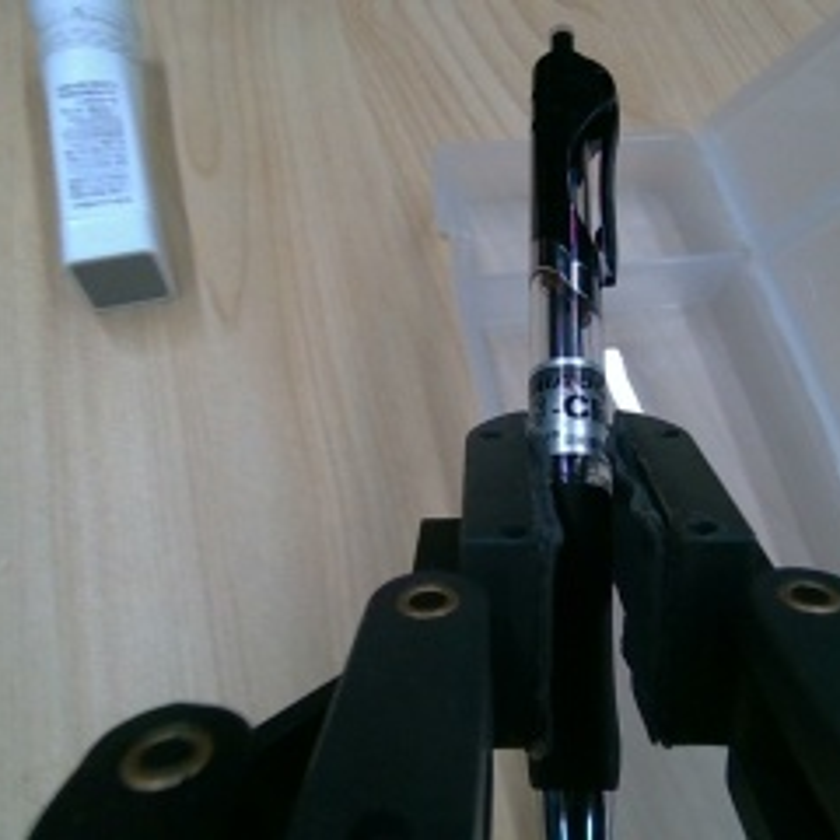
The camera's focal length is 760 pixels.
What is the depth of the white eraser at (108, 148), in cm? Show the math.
Physical size ≈ 2.0 cm
Edge pixels: (54, 156), (144, 144)
Size in the image = √((144 − 54)² + (156 − 144)²) = 91 px
Depth = focal length × physical size ÷ size in the image = 760 × 2.0 ÷ 91 = 16.7 cm
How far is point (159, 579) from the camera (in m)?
0.153
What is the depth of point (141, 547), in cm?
15.5
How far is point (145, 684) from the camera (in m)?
0.144
